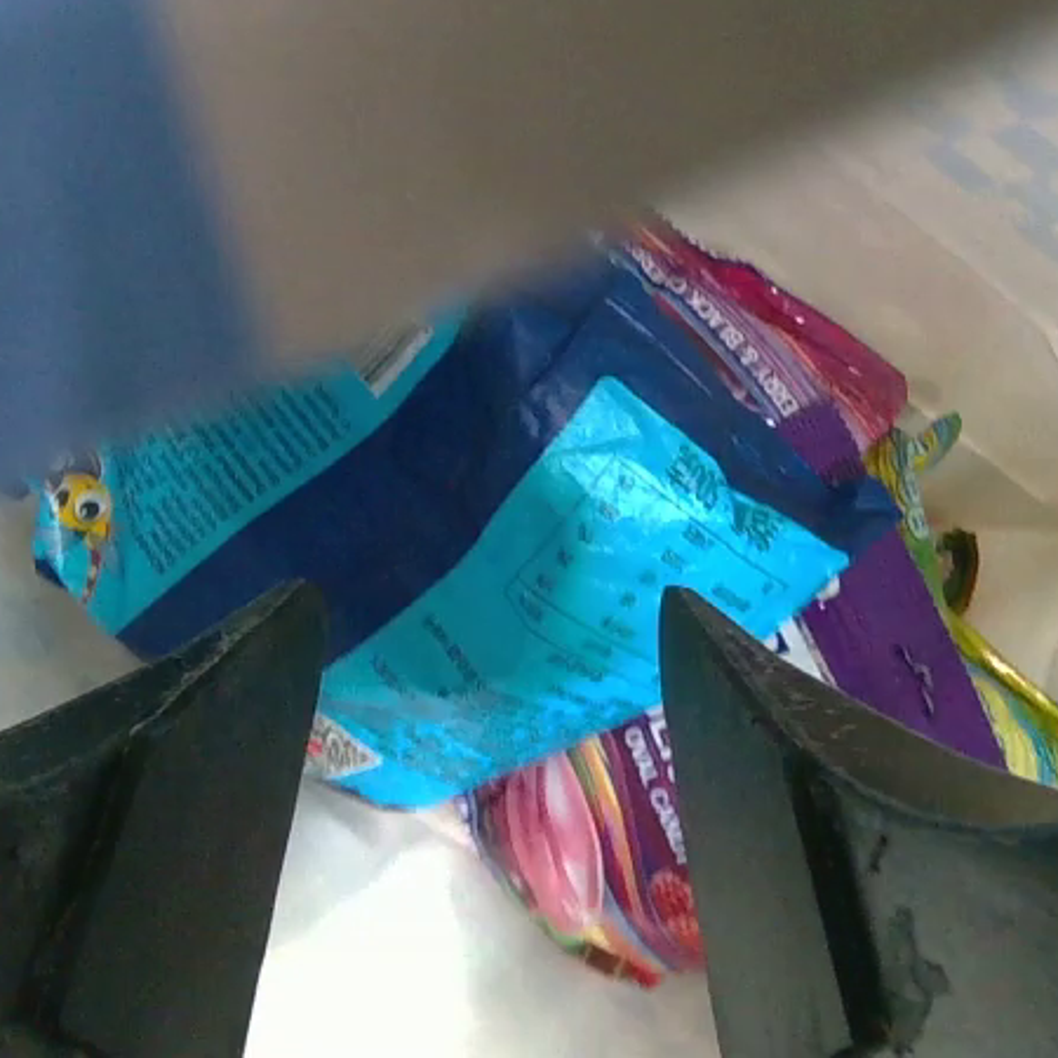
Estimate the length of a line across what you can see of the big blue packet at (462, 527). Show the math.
Physical span ≈ 10.9 cm
Edges: (389, 338), (550, 753)
Span in pixels = √((550 - 389)² + (753 - 338)²) = 445 px
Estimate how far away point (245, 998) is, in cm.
12.0
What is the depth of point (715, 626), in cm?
12.0
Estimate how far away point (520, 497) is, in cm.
19.2
